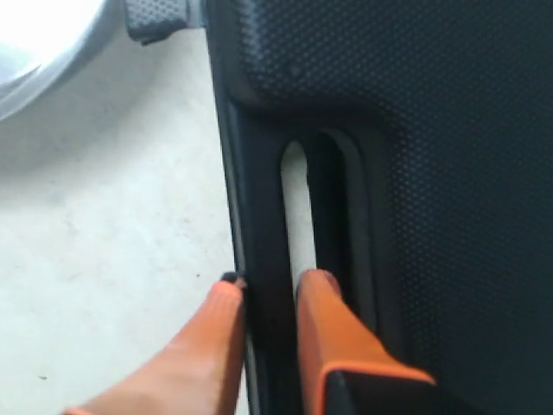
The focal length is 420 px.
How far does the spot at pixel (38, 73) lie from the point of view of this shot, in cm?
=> about 20.9 centimeters
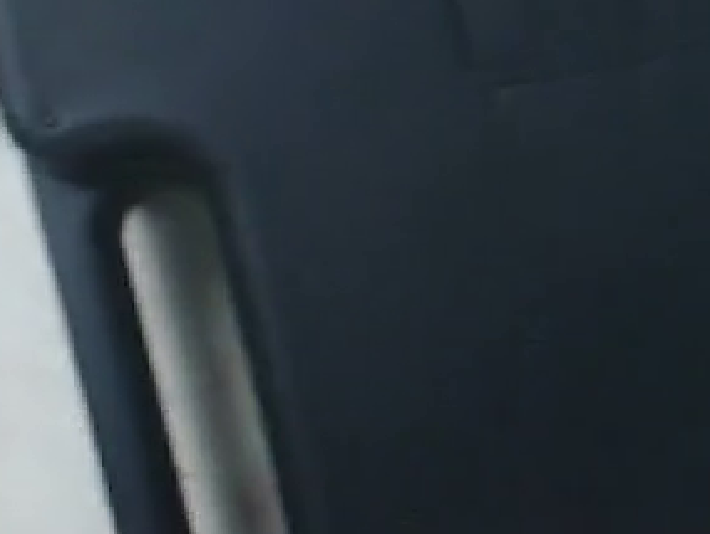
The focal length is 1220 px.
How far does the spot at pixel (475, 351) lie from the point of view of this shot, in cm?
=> about 21.4 centimeters
